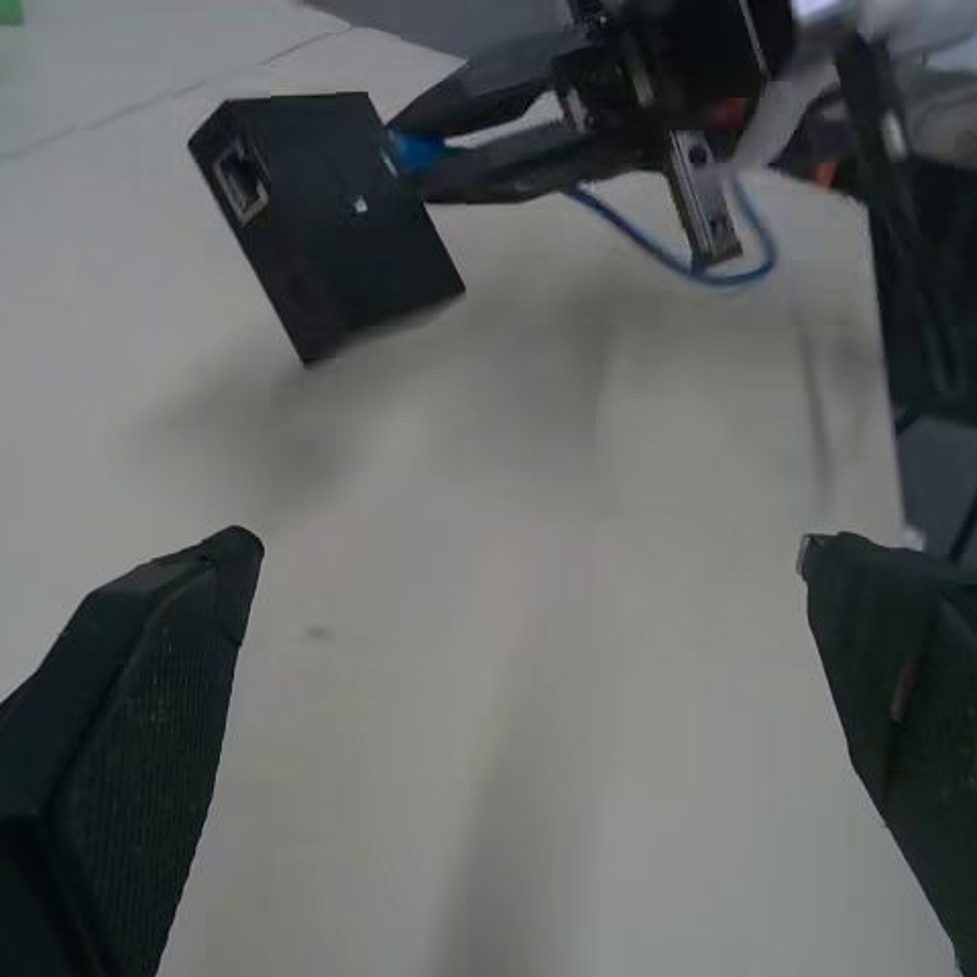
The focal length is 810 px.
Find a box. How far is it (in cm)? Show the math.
Pixel: (326, 226)
Opposite edges: (267, 98), (380, 324)
Size in the image = sqrt((380 - 267)^2 + (324 - 98)^2) = 253 px
True size ≈ 5.8 cm
Depth = focal length * true size / size in the image = 810 * 5.8 / 253 = 18.6 cm
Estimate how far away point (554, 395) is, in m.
0.296
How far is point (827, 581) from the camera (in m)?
0.096
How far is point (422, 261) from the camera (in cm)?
20.9
